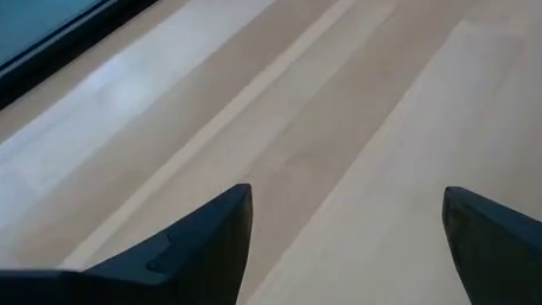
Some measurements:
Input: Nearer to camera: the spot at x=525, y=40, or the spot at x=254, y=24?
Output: the spot at x=525, y=40
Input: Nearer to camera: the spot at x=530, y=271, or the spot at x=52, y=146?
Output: the spot at x=530, y=271
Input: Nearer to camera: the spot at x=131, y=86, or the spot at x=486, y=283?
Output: the spot at x=486, y=283
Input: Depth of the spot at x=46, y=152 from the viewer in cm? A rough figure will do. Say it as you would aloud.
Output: twenty-six centimetres
